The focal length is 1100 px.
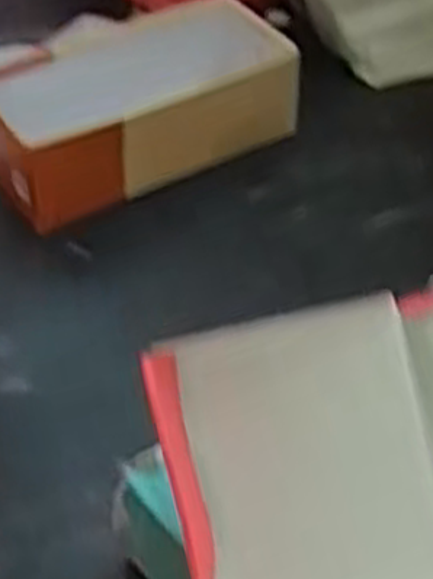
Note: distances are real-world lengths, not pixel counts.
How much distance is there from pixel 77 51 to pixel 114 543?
1.672 feet

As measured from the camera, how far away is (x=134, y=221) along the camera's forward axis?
3.325 ft

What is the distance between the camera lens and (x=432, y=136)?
1.122m

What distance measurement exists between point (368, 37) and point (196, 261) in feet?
1.114

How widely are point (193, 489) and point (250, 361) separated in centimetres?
7.7

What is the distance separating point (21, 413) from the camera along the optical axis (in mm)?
830

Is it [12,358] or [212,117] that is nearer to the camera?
[12,358]

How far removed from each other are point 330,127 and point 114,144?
28.1cm

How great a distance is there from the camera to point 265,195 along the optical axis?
1.031 meters

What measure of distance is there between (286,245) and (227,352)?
0.504 metres

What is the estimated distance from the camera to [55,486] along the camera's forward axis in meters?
0.782

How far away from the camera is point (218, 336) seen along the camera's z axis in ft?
1.698

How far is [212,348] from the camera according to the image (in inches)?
20.43

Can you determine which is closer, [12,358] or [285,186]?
[12,358]

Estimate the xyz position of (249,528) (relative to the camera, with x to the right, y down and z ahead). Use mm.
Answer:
(17, 118, 549)

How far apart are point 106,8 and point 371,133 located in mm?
356

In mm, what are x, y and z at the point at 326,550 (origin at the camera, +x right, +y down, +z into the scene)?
(54, 129, 544)

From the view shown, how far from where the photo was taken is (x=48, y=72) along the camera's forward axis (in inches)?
40.75

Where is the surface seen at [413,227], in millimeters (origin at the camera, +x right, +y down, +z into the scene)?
(183, -58, 1014)

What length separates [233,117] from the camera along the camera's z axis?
99.0cm
